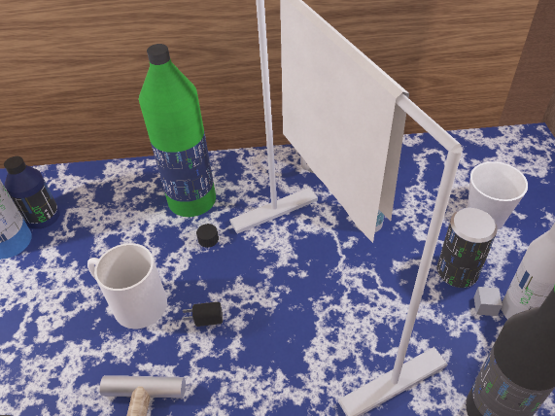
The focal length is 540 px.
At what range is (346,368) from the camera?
0.767 m

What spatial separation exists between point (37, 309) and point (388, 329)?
0.540 m

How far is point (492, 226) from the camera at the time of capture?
0.770 meters

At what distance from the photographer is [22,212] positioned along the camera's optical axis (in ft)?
3.074

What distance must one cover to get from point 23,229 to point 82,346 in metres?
0.247

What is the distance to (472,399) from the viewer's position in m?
0.691

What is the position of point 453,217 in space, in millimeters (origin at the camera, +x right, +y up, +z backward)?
(257, -13, -786)

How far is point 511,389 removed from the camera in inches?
23.55

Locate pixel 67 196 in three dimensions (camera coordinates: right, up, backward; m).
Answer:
(-0.389, 0.021, -1.017)

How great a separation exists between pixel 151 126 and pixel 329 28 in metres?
0.384

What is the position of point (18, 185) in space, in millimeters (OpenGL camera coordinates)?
(-420, 37, -895)

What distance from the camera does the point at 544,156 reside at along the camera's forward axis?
1037 mm

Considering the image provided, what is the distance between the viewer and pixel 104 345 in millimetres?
809

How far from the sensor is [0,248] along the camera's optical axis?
90.5cm

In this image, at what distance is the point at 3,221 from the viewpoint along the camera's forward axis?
2.876 feet

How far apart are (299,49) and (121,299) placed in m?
0.423
